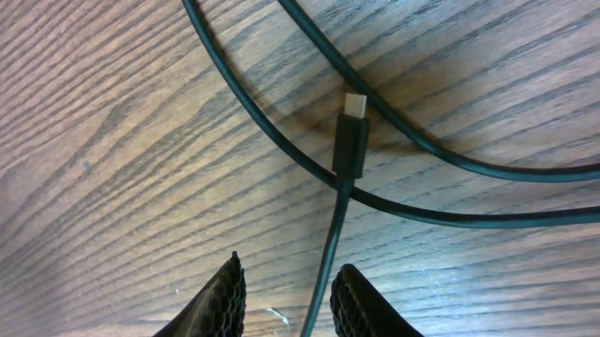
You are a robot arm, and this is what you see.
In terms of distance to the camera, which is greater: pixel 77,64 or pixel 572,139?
Pixel 77,64

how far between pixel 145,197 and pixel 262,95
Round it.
3 inches

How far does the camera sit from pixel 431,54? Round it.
4 inches

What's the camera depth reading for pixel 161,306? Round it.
7 inches

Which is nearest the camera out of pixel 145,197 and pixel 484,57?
Pixel 484,57

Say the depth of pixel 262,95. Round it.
5 inches

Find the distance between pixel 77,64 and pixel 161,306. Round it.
6 inches

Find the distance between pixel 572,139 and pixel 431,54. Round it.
2 inches

